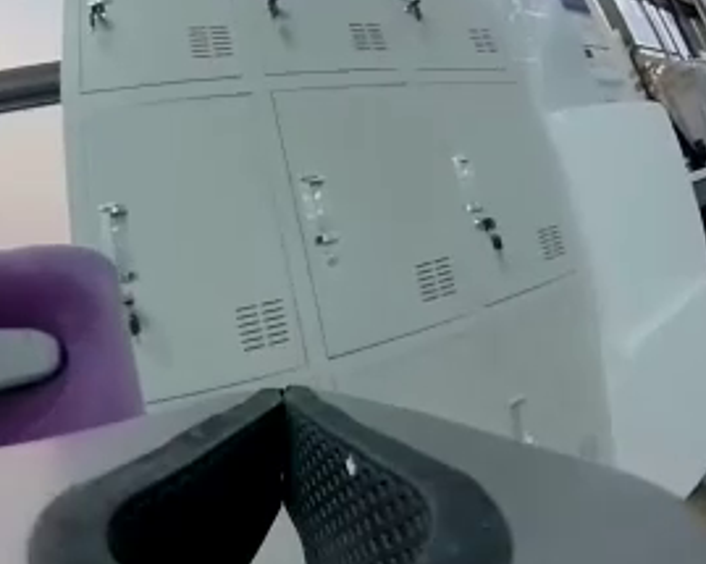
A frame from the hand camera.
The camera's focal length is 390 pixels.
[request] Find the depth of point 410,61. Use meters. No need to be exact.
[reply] 0.66 m
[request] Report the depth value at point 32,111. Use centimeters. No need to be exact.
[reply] 95 cm
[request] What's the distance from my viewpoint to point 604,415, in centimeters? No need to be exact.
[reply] 81 cm
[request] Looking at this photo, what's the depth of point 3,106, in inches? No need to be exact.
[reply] 35 in
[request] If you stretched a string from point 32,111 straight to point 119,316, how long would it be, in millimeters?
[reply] 1329 mm
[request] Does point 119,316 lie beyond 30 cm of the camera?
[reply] No
